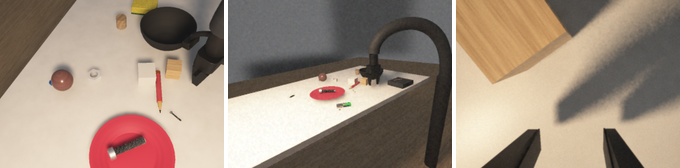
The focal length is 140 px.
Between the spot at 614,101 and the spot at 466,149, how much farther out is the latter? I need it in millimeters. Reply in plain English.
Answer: About 23 millimeters further away.
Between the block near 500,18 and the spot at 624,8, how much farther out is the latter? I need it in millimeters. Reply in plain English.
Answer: About 30 millimeters further away.
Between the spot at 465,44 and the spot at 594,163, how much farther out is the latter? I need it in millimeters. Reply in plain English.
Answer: About 59 millimeters further away.
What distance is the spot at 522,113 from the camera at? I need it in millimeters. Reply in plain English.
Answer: I'd estimate 122 millimeters.
